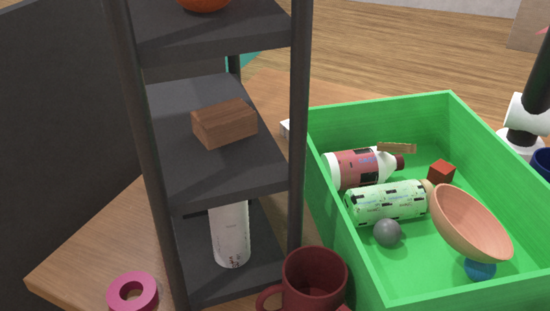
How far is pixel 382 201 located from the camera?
697mm

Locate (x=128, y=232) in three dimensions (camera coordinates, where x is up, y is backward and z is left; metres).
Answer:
(-0.123, -0.725, 0.233)

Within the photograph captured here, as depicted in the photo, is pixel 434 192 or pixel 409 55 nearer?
pixel 434 192

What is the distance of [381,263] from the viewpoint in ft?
2.204

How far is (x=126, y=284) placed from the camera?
0.628m

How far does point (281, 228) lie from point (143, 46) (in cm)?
42.1

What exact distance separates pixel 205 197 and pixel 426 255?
367mm

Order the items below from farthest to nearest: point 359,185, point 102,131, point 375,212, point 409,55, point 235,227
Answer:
point 409,55, point 102,131, point 359,185, point 375,212, point 235,227

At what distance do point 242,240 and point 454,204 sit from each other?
12.47 inches

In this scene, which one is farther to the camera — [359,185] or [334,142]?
[334,142]

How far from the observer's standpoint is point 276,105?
102.5cm

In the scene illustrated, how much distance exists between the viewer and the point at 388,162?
77.3cm

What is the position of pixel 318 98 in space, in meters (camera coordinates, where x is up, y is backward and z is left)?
(0.130, -1.047, -0.100)

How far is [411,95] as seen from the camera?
0.823 metres

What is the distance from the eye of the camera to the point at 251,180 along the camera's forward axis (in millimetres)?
524

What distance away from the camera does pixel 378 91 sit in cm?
242.0

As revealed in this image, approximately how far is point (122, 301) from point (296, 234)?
0.249 meters
